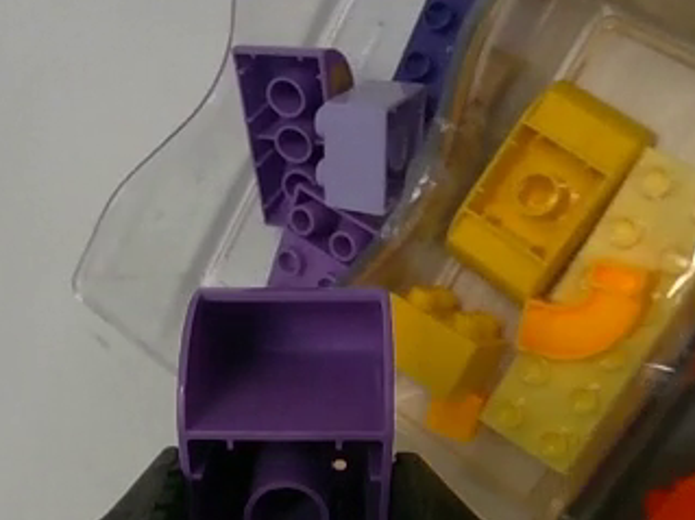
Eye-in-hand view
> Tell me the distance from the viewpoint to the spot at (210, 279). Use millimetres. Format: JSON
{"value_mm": 323}
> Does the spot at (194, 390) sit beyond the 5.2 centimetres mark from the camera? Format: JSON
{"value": true}
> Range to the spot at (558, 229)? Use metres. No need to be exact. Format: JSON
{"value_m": 0.25}
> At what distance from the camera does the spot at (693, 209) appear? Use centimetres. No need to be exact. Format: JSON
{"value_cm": 24}
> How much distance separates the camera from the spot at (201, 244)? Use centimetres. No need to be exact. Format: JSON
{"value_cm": 33}
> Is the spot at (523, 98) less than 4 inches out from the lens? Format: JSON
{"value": false}
